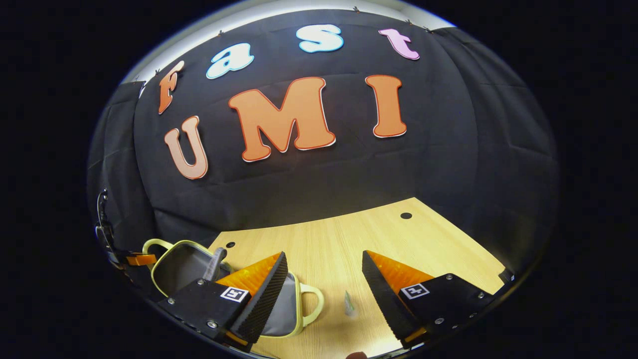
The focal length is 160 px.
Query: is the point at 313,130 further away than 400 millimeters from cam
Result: Yes.
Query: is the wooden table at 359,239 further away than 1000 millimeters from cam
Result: No.
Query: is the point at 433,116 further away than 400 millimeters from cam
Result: Yes.
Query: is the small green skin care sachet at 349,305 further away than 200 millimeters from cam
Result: Yes.
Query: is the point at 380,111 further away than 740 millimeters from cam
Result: No.
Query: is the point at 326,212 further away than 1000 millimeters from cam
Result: No.
